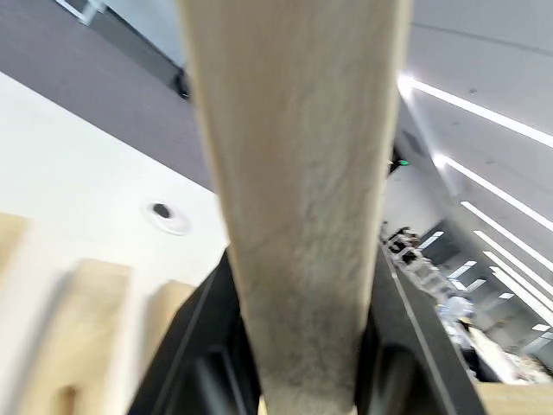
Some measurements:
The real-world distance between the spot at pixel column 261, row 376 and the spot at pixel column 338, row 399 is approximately 2 centimetres.
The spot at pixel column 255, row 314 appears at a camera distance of 5 centimetres.
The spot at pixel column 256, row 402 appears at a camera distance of 6 centimetres.
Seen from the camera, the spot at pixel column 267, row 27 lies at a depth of 4 centimetres.
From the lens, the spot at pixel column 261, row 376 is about 6 centimetres away.
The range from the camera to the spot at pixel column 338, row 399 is 6 centimetres.
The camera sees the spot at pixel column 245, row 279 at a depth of 5 centimetres.
